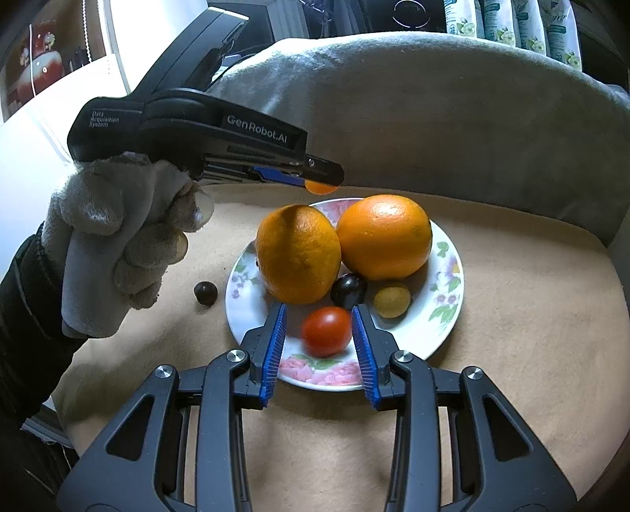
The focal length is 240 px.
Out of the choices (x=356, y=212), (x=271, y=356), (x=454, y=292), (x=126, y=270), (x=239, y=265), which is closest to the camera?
(x=271, y=356)

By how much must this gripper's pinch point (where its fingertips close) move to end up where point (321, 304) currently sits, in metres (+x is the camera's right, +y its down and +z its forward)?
(0.003, 0.006, 0.055)

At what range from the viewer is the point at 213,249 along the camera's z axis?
275 mm

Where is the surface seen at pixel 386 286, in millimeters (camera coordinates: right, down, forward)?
(48, 26, 163)

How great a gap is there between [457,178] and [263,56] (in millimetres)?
258

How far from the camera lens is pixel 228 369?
0.209ft

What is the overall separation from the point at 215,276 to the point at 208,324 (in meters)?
0.059

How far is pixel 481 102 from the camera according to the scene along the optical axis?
5.91 inches

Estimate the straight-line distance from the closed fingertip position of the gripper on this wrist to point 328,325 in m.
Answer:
0.014

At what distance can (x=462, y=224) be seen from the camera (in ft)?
0.690

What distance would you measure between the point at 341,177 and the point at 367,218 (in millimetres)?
44

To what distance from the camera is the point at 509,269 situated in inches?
6.52

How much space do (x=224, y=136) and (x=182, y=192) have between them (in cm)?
5.0

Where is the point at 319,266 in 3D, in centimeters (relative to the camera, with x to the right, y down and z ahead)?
(0.2, 1.1, 15.1)

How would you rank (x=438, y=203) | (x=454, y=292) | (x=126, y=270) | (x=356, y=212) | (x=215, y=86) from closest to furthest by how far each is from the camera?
(x=126, y=270) < (x=454, y=292) < (x=356, y=212) < (x=438, y=203) < (x=215, y=86)

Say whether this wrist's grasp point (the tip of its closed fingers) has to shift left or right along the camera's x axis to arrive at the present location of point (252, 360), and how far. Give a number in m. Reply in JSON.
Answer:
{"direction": "left", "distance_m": 0.022}

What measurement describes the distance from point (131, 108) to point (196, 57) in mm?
44

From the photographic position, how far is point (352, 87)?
0.192m

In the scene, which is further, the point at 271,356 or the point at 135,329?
the point at 135,329

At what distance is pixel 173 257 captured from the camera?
125 millimetres

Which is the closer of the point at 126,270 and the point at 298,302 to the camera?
the point at 126,270

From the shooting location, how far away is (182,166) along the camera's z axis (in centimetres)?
10.5

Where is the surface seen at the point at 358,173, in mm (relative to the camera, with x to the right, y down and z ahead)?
(46, -85, 259)

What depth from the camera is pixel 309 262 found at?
148 millimetres

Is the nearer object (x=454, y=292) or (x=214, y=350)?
(x=454, y=292)

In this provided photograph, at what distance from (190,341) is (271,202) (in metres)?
0.201

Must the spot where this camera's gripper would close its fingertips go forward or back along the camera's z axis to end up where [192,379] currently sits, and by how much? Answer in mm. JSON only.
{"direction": "back", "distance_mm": 66}
